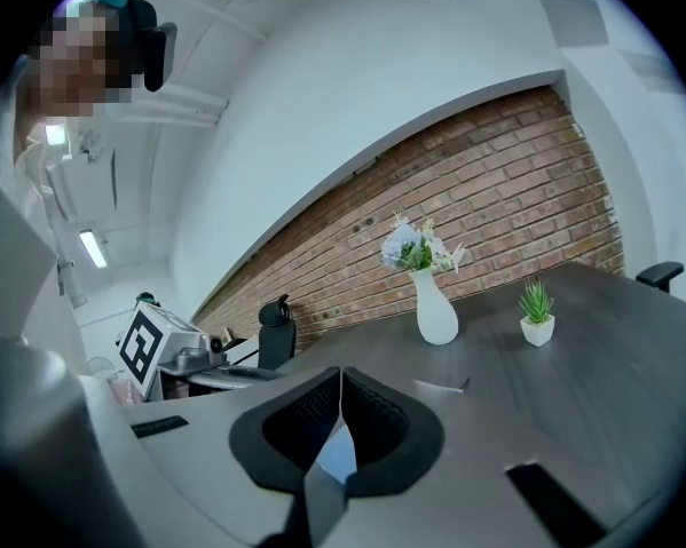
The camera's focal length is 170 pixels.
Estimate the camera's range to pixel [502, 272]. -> From where the picture was taken, pixel [502, 272] is about 52.7 cm away.
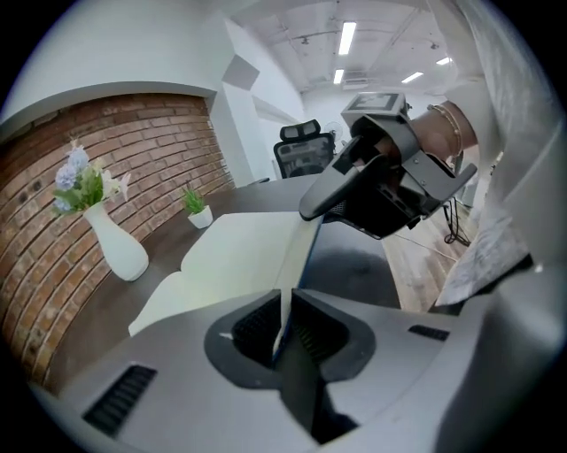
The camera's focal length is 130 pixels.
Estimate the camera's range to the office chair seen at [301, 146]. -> From where the picture was taken, the office chair seen at [301, 146] is about 105.6 cm away.
